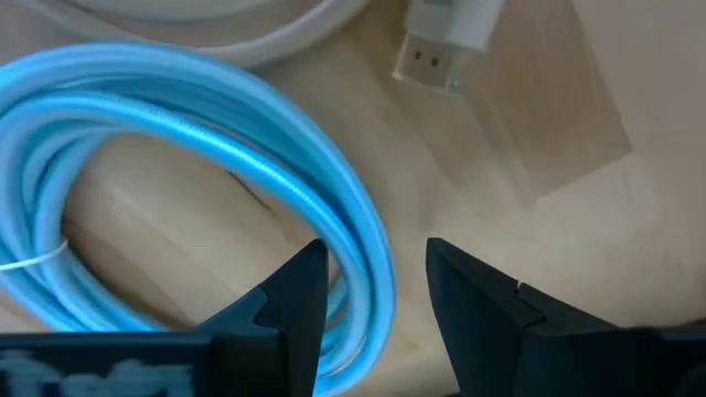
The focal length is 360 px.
(1) What's the spatial distance between the beige plug located at <447, 45> and the spot at pixel <234, 51> in meters?
Solution: roughly 0.052 m
(2) What's the range from the camera to the spot at pixel <455, 300> in meters?
Solution: roughly 0.086 m
(3) Could you estimate how far the beige plug located at <447, 45> is from the camera in meters?
Solution: roughly 0.083 m
(4) Which of the spot at pixel <631, 297> and the spot at pixel <132, 22> is at the front, depth-wise?
Solution: the spot at pixel <132, 22>
(5) Of the two, the spot at pixel <420, 256> and the spot at pixel <629, 117>, which is closest to the camera?
Solution: the spot at pixel <629, 117>
(6) What distance is the spot at pixel <637, 196> from the camera at in meters?
Solution: roughly 0.101 m
(7) Roughly how far is the spot at pixel <637, 196> from the spot at pixel <629, 117> in the actual scene in meters?
Solution: roughly 0.026 m
